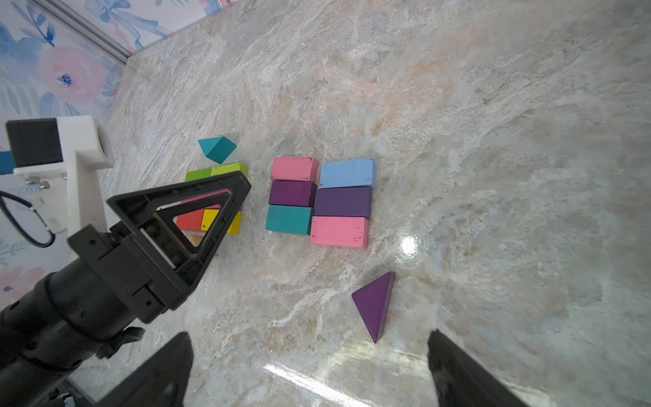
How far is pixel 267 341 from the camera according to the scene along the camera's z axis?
274mm

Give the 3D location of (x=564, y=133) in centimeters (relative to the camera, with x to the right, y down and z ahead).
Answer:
(19.7, -5.3, 21.1)

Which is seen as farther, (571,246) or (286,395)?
(286,395)

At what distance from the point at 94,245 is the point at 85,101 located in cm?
75.3

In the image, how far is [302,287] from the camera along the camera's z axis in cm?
27.3

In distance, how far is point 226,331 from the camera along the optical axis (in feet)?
0.985

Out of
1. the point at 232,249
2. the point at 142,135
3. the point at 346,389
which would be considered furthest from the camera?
the point at 142,135

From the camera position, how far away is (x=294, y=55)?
14.51 inches

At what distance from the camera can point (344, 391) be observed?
0.230 metres

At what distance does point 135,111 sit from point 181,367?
67.0 centimetres

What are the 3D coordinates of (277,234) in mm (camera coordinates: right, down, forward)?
(-63, 37, 305)

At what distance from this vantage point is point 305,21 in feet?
1.233

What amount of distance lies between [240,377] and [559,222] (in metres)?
0.345

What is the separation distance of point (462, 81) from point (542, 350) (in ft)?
0.753

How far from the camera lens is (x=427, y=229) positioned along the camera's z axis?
23.5cm

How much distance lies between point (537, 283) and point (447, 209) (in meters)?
0.082

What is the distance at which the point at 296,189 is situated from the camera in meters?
0.292

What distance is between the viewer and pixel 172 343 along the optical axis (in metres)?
0.082

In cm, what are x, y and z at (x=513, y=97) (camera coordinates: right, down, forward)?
(17.3, -9.1, 23.3)

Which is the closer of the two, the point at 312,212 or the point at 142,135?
the point at 312,212

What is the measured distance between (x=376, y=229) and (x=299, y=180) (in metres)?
0.106

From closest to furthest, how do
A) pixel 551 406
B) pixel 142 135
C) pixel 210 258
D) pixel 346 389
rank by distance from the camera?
pixel 210 258
pixel 551 406
pixel 346 389
pixel 142 135
